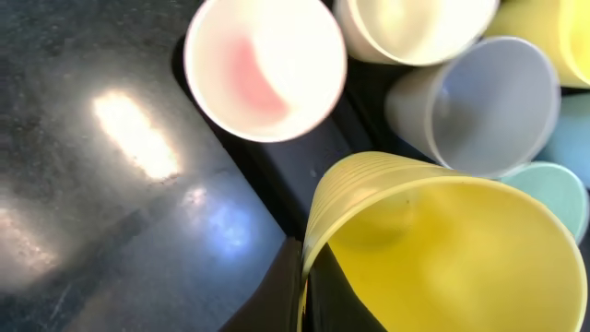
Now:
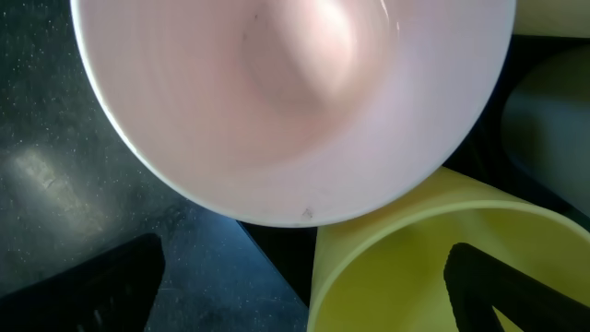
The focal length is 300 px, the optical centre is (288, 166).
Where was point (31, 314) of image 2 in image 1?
on the gripper
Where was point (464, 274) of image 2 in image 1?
on the gripper
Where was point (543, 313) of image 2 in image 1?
on the gripper
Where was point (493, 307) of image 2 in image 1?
on the gripper
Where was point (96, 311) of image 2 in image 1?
on the gripper
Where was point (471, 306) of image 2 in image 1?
on the gripper
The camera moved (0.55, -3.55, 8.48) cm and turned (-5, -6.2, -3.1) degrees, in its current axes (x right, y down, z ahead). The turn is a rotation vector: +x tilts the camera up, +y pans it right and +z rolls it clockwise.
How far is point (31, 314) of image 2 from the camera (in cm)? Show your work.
Same point in image 1: it moves with the camera, so can't triangulate
Depth by eye ≈ 6.3 cm
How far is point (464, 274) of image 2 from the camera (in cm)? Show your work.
Same point in image 1: it moves with the camera, so can't triangulate
Depth by eye ≈ 8.0 cm
